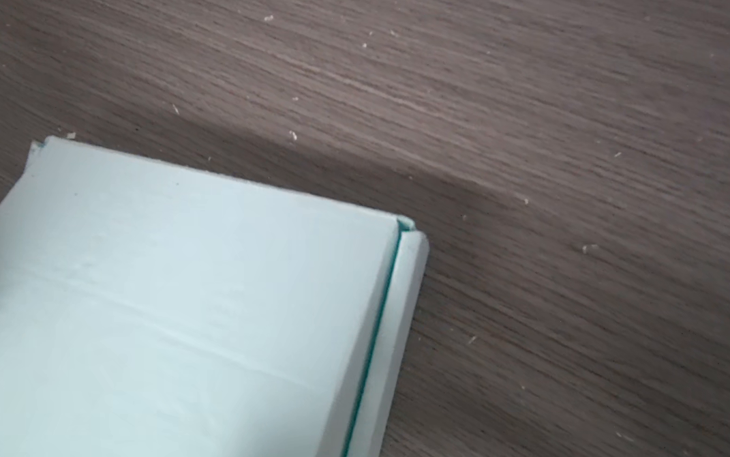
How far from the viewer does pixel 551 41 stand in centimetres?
17.6

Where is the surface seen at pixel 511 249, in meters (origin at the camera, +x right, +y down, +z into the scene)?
(0.050, 0.008, 0.166)

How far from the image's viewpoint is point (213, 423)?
0.109 metres

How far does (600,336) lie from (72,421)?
16.0cm

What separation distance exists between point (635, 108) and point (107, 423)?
187 millimetres

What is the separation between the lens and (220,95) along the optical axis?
20.4cm

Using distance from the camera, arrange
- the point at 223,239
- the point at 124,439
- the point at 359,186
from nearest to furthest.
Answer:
the point at 124,439 → the point at 223,239 → the point at 359,186

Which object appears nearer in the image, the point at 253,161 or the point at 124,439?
the point at 124,439

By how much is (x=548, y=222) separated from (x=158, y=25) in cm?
19.3

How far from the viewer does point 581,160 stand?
0.166 meters

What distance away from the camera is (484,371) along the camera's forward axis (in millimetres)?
160

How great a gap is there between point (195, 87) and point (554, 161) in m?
0.154

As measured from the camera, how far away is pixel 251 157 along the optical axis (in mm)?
195

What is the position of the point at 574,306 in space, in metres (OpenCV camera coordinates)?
(0.069, 0.025, 0.158)

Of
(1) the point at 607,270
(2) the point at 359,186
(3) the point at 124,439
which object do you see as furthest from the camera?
(2) the point at 359,186

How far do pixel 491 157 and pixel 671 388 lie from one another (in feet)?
0.294

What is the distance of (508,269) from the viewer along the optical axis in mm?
165

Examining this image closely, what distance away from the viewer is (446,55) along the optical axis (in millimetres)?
184

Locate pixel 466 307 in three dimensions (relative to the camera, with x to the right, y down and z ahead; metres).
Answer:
(0.035, 0.027, 0.165)

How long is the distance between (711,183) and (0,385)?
223 millimetres

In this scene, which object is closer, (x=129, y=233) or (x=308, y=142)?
(x=129, y=233)

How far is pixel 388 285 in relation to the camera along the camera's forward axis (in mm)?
129

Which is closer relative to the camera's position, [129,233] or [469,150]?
[129,233]
